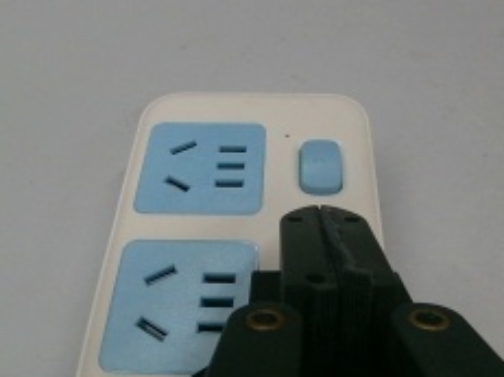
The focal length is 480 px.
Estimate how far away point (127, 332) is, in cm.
10.7
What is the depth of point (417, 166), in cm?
16.7
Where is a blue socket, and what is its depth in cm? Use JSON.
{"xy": [180, 303], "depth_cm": 11.0}
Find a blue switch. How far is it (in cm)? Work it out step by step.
Pixel: (319, 166)
Edges: (300, 167), (341, 167)
Size in pixels = 341 - 300 = 41 px
True size ≈ 1.1 cm
Depth = focal length × true size / size in pixels = 480 × 1.1 / 41 = 12.9 cm
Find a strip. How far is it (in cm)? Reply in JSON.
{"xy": [249, 114], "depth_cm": 14.3}
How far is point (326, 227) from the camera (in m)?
0.097
